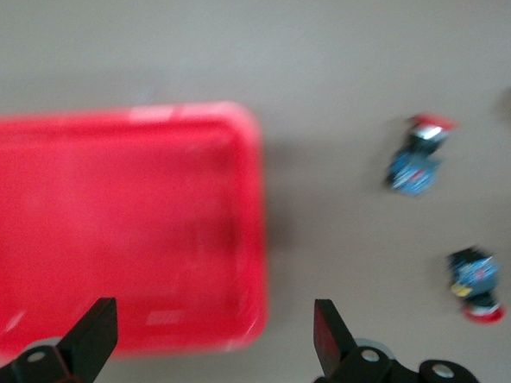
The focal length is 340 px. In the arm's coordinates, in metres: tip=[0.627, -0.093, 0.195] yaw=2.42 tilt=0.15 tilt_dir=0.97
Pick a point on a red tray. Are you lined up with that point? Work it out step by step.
Red tray: pixel (104, 227)
Where the gripper would land: (224, 191)
Offset right in the image ≈ -0.136 m
Offset up in the image ≈ -0.039 m
Image right, in the arm's axes = (cos(yaw), sin(yaw)) = (cos(2.42), sin(2.42)) = (-0.751, 0.661)
Image up, in the arm's axes = (-sin(yaw), cos(yaw)) = (-0.661, -0.751)
Move = offset right × image right + offset up × image up = -0.136 × (-0.751, 0.661) + (-0.039) × (-0.661, -0.751) = (0.128, -0.061) m
Goal = tip + move = (0.627, -0.093) + (0.128, -0.061) = (0.755, -0.154) m
Length of the move = √(0.128² + (-0.061)²) = 0.142 m
Lined up (within 0.02 m)? 0.142 ≥ 0.02, so no
